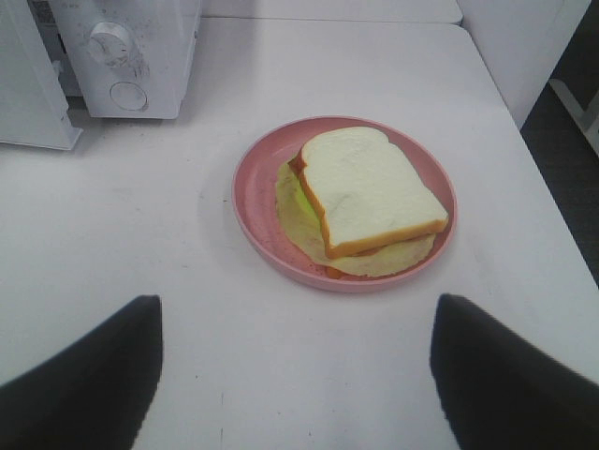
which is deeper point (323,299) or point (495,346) point (323,299)
